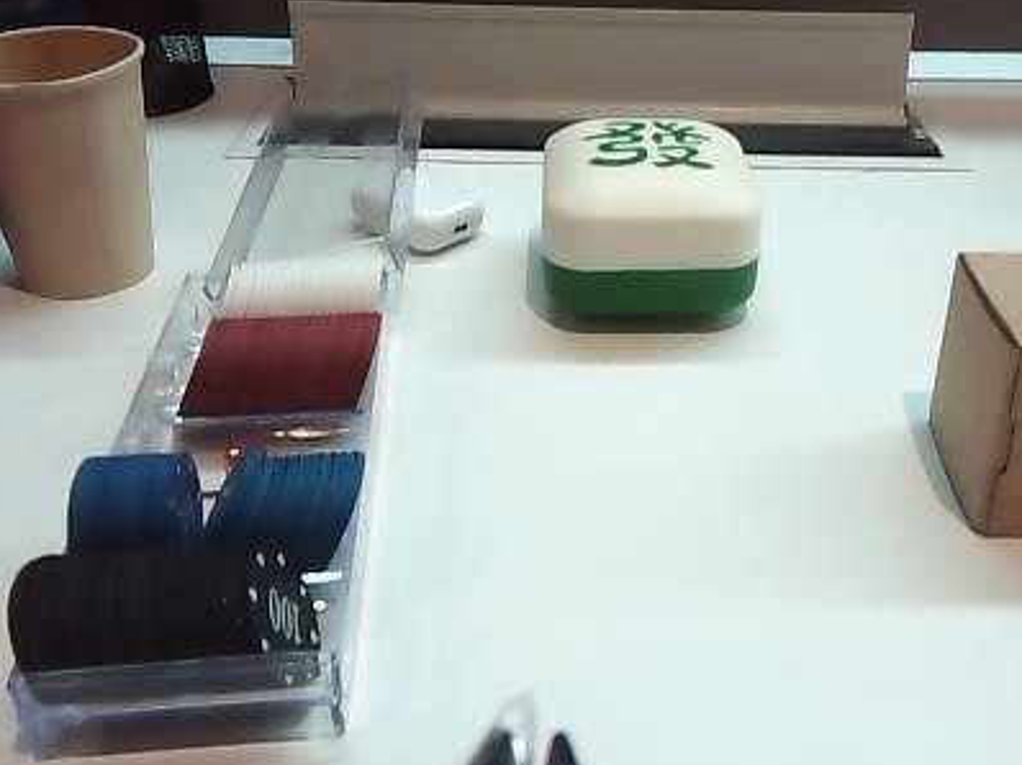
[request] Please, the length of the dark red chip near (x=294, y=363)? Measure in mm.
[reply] Looks like 56 mm.
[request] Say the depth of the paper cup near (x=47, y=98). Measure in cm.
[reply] Approximately 42.9 cm.
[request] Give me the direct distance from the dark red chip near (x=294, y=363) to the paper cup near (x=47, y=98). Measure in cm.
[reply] Approximately 15.0 cm.
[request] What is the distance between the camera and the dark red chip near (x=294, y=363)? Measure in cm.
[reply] Around 37.9 cm.
